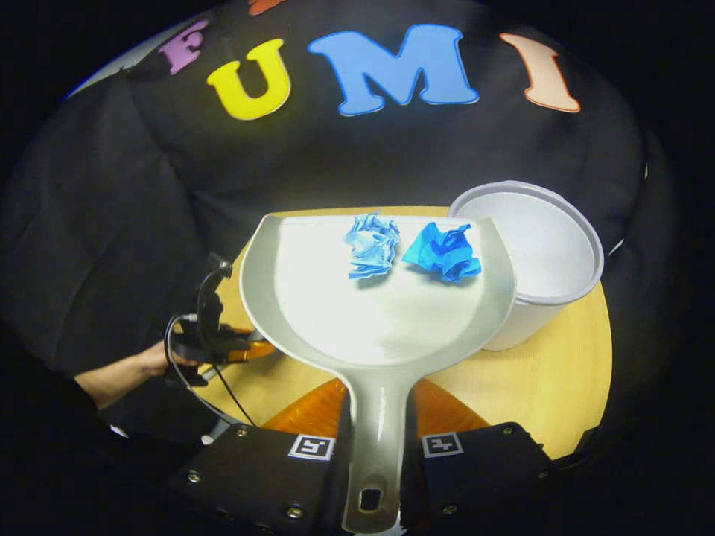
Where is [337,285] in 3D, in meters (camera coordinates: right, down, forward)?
(-0.014, 0.013, 0.165)

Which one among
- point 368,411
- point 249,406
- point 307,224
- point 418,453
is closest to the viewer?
point 418,453

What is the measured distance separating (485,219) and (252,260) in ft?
0.57

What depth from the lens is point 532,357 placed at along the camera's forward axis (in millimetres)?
275

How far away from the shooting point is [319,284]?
0.546 feet

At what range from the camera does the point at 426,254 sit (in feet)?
0.50

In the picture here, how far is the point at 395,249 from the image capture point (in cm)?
17.6

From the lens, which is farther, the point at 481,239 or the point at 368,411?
the point at 481,239

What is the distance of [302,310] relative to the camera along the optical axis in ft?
0.51

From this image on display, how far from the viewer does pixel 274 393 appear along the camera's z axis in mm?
348

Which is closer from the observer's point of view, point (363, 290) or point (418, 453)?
point (418, 453)

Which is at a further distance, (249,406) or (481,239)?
(249,406)

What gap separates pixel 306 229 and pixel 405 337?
0.12 metres

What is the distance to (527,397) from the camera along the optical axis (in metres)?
0.24

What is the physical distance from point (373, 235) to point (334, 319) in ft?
0.23

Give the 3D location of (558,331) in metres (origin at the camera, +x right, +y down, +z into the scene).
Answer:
(0.323, 0.107, 0.284)

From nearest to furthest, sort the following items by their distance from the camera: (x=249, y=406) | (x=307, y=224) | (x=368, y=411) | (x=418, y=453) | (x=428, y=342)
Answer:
(x=418, y=453) → (x=368, y=411) → (x=428, y=342) → (x=307, y=224) → (x=249, y=406)

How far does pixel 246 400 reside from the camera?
0.35 m

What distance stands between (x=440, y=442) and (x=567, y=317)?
400mm

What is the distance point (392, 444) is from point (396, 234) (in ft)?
0.50

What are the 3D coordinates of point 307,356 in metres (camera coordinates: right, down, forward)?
(-0.027, 0.053, 0.122)

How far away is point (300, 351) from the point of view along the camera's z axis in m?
0.13

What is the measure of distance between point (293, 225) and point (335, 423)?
0.532ft
